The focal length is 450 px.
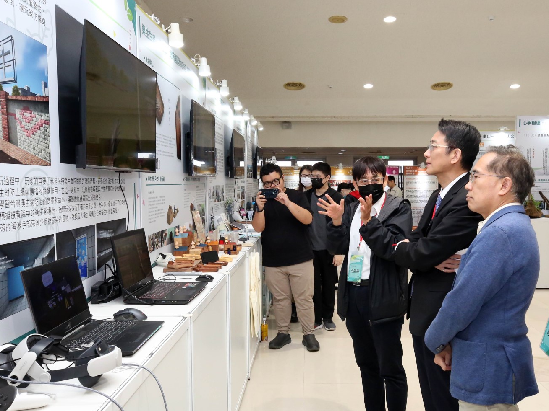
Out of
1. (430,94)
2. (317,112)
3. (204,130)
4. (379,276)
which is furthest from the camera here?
(317,112)

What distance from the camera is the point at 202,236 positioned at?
3.67m

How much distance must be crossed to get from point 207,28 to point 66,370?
5055 millimetres

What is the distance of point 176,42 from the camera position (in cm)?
282

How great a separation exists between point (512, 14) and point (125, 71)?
4.43 meters

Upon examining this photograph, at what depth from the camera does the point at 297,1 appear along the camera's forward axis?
466 cm

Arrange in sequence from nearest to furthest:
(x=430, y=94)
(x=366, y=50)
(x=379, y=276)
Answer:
(x=379, y=276) → (x=366, y=50) → (x=430, y=94)

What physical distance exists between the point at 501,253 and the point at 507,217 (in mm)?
127

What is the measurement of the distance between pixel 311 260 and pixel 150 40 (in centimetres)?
224

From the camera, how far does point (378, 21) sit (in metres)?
5.13

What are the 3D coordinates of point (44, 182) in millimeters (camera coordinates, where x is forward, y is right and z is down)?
(1631, -784, -77)

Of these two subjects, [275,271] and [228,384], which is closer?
[228,384]

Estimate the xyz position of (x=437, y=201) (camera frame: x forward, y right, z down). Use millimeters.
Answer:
(1987, 735, -18)

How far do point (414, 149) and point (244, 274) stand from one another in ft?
31.5

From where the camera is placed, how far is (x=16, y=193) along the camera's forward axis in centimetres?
147

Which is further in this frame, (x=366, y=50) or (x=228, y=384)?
(x=366, y=50)

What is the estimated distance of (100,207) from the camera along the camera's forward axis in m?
2.09

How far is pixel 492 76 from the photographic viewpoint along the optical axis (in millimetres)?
7342

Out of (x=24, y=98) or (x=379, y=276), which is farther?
(x=379, y=276)

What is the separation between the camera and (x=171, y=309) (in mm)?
1758

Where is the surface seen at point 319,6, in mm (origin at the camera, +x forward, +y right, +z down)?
(4770, 477, -2050)

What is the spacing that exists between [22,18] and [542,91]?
913cm

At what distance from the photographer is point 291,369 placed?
363cm
